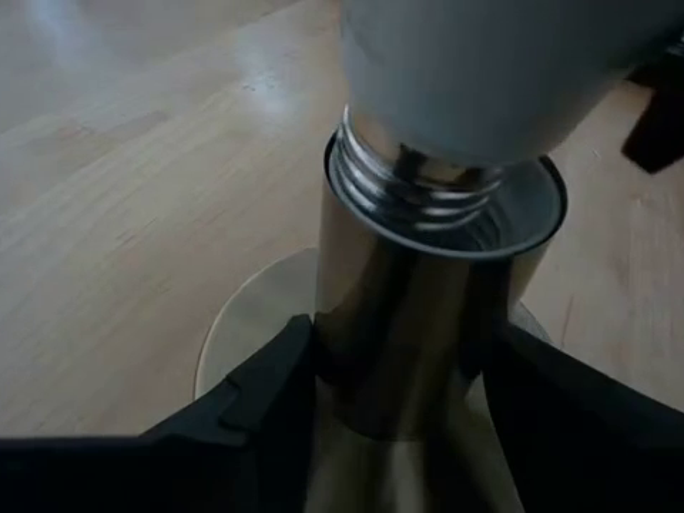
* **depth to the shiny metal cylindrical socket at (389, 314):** 3.1 in.
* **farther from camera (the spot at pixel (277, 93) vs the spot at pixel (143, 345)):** The spot at pixel (277, 93).
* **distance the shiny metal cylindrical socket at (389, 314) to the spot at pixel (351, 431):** 2.1 in.
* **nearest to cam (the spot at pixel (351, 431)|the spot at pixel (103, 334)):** The spot at pixel (351, 431).
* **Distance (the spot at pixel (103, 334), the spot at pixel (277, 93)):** 6.7 in.
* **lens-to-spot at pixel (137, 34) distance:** 11.5 in.
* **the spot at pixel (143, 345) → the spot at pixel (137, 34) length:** 9.2 in.
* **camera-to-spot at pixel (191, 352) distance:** 5.6 in.
